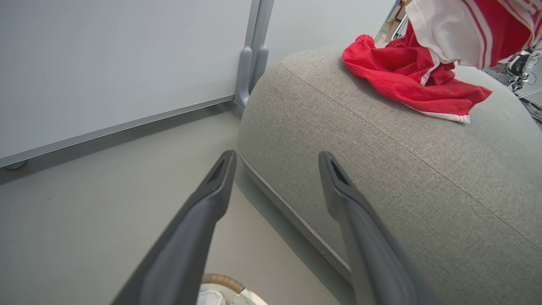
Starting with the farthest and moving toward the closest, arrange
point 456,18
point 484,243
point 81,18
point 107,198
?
1. point 107,198
2. point 81,18
3. point 456,18
4. point 484,243

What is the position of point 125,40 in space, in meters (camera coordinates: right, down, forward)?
(-0.272, -0.197, 0.373)

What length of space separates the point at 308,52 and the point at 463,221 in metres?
0.336

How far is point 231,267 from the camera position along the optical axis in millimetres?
393

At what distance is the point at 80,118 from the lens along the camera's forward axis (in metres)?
0.397

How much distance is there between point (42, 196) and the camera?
1.248 feet

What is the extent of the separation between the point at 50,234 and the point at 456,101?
68.8 centimetres

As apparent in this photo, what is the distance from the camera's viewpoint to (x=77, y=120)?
1.294 ft

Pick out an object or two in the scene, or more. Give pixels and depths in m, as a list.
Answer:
- grey partition post (253,55): 0.633 m
- seat (402,178): 0.248 m

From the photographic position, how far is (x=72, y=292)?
0.300 meters

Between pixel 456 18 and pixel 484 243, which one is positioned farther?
pixel 456 18

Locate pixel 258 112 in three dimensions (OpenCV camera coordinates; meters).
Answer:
(-0.023, -0.060, 0.368)

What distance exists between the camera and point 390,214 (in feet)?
0.846

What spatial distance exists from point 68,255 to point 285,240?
40.1 centimetres

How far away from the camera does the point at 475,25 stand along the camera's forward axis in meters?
0.257

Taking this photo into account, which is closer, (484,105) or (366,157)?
(366,157)

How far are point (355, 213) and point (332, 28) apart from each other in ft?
3.116

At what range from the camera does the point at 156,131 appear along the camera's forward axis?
0.578 metres
